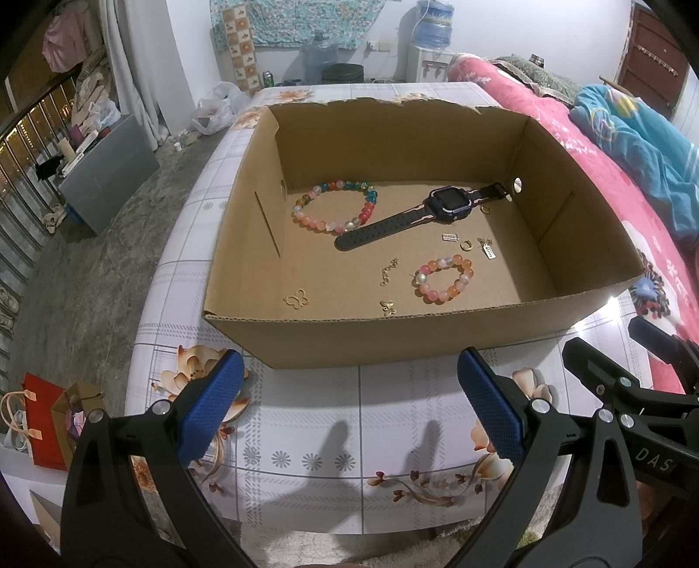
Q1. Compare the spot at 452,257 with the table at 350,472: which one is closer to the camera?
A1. The table at 350,472.

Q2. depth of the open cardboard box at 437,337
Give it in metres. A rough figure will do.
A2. 0.14 m.

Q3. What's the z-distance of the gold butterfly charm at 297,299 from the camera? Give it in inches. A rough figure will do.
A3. 9 in.

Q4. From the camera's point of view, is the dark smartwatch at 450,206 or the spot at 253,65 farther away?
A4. The spot at 253,65.

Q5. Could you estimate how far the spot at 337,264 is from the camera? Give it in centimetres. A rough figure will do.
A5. 25 cm.

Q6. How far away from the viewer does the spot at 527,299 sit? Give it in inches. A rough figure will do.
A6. 9 in.

